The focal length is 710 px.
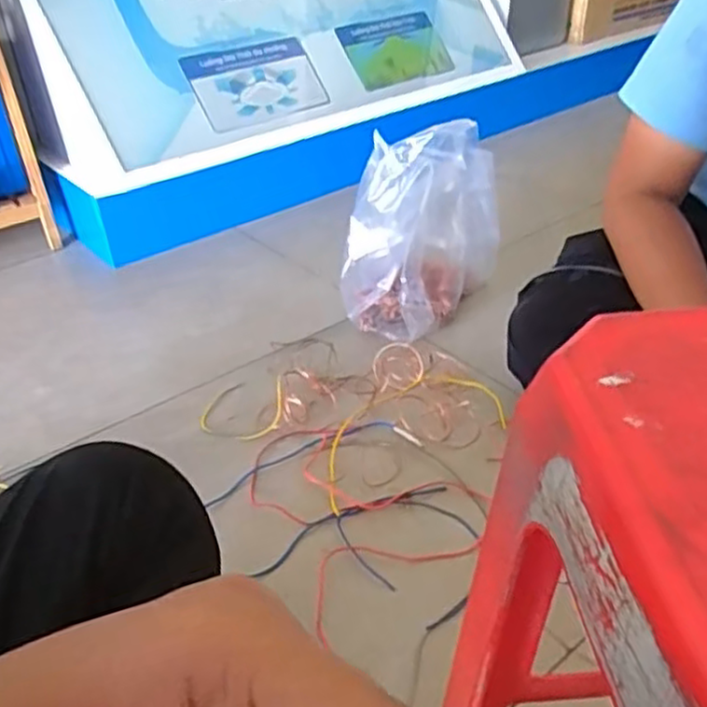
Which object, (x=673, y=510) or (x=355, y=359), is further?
(x=355, y=359)

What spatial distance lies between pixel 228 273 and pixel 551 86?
1.164 metres

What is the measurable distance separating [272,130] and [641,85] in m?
0.828

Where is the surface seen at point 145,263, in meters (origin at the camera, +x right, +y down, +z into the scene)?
(-0.399, -0.174, 1.374)

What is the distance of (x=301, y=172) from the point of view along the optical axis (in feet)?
4.963

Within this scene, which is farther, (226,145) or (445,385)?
(226,145)

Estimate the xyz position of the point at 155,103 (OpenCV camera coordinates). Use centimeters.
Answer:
(-39.8, -50.2, 143.1)

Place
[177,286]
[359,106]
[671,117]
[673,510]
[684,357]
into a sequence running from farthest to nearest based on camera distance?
[359,106] > [177,286] > [671,117] > [684,357] > [673,510]

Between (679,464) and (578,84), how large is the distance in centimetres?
200.2

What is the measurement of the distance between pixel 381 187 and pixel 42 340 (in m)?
0.599

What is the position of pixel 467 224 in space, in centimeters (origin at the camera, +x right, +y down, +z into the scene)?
(17.1, -19.3, 106.1)

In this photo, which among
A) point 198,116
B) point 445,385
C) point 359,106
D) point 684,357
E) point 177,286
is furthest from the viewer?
point 359,106

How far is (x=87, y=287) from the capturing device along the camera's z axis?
4.208 ft

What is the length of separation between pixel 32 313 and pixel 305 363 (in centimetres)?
52.2

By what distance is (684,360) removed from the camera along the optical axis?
27.4 centimetres

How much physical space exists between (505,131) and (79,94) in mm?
1079

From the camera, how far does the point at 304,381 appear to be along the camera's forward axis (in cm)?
98.3

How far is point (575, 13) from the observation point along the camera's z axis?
2.043 meters

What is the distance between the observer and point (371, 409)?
0.934 meters

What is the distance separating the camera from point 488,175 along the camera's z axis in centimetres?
99.3

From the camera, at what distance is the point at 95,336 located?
45.80 inches

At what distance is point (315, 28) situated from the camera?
61.88 inches
